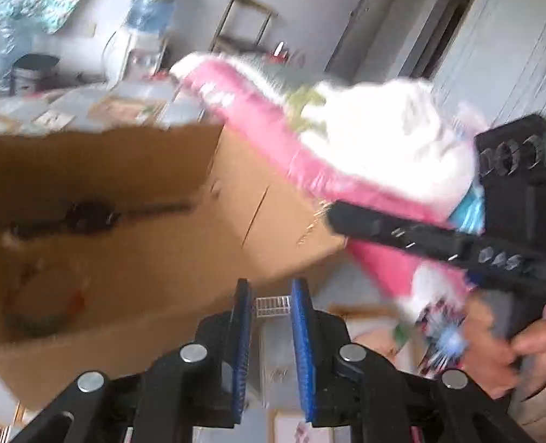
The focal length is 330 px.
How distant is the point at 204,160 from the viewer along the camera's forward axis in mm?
404

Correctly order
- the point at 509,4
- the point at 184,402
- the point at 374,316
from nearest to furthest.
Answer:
the point at 184,402, the point at 374,316, the point at 509,4

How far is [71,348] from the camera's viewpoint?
0.447 ft

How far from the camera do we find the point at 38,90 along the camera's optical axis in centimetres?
114.6

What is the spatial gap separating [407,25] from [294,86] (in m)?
2.985

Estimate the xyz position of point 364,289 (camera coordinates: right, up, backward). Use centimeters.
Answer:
(11.7, -8.7, -40.8)

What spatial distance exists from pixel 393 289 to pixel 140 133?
1.233 ft

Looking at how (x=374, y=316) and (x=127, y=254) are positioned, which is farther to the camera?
(x=374, y=316)

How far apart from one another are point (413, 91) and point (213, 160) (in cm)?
52.1

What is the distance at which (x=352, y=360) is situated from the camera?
75 mm

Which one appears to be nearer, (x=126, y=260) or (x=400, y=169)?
(x=126, y=260)

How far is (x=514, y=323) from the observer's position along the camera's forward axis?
0.497 ft

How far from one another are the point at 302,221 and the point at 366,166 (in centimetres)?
33.6

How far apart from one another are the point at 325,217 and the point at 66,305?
0.752 feet

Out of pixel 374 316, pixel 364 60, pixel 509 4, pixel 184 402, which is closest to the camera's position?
pixel 184 402

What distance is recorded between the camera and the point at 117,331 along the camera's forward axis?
0.151 metres

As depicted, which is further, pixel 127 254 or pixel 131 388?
pixel 127 254

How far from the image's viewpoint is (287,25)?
2.096 meters

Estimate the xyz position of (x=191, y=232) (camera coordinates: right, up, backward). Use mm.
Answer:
(-95, -13, -380)

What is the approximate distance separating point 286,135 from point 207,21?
5.284ft

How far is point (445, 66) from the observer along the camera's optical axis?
7.449 feet

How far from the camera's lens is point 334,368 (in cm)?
7.6

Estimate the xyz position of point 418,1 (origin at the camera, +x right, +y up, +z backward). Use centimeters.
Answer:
(151.0, 223.6, -262.9)
